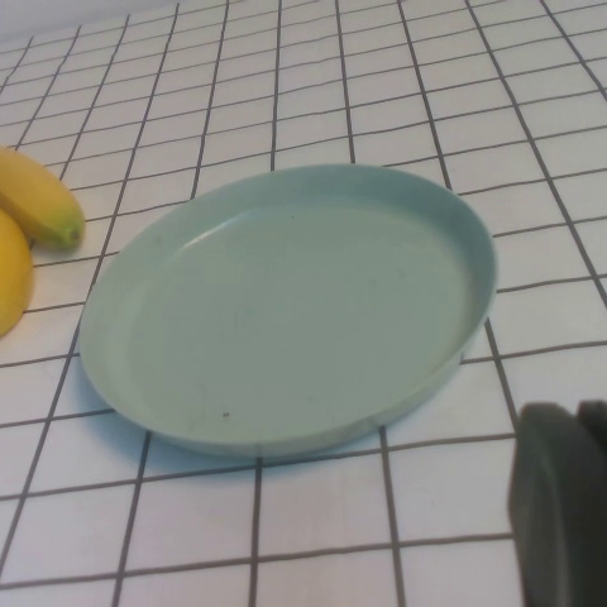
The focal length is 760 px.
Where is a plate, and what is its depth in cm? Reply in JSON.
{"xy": [295, 306], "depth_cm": 34.2}
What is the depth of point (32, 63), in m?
0.666
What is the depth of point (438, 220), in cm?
36.0
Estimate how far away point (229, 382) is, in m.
0.315
